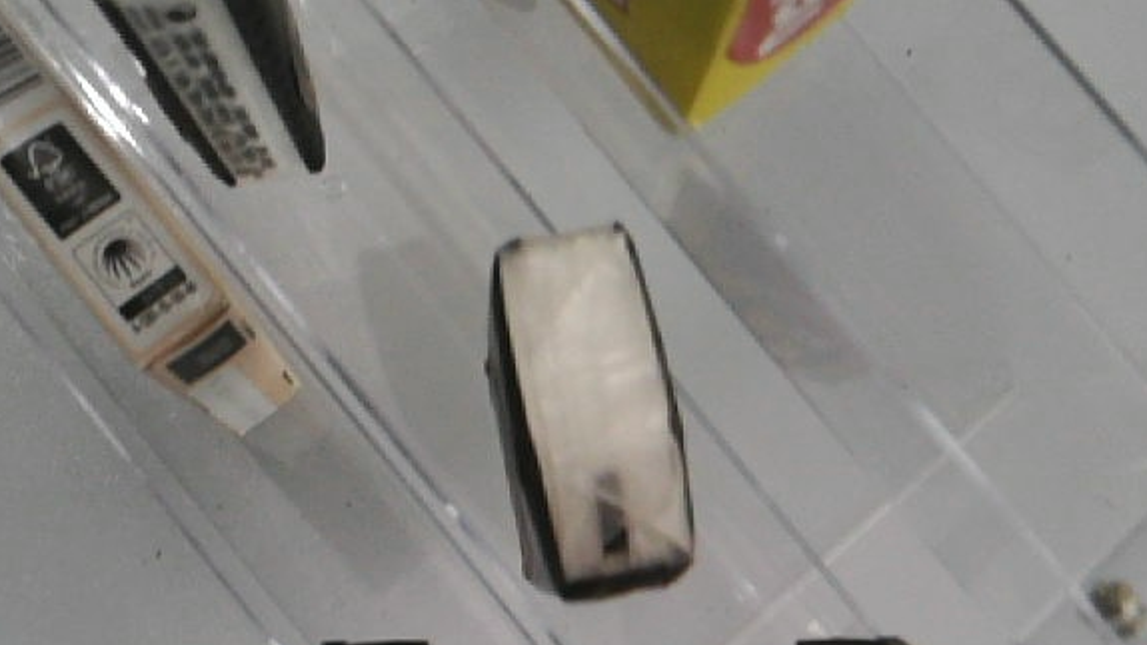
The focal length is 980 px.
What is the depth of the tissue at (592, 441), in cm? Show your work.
Real size: about 5.7 cm
Opposite edges: (555, 236), (620, 594)
Size in pixels = sqrt((620 - 555)^2 + (594 - 236)^2) = 364 px
Depth = focal length * real size / size in pixels = 980 * 5.7 / 364 = 15.3 cm
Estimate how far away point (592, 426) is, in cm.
15.1
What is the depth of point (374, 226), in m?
0.303
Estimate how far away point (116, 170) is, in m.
0.210
